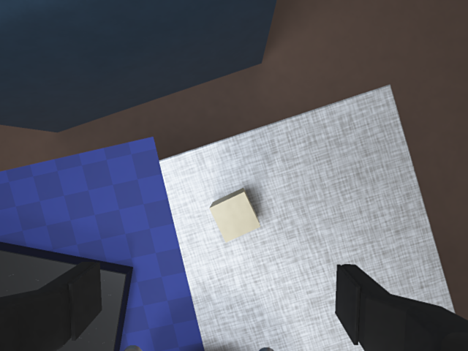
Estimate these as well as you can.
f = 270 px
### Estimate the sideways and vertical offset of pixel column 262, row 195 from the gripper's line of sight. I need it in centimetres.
Right 4.1 centimetres, up 0.5 centimetres.

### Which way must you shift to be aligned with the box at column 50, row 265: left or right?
Left.

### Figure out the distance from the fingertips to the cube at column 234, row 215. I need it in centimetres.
18.6 centimetres.

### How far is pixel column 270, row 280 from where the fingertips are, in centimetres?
25.9 centimetres.

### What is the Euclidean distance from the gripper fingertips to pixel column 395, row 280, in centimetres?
33.5 centimetres.

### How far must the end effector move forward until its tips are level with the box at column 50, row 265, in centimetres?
20.5 centimetres.

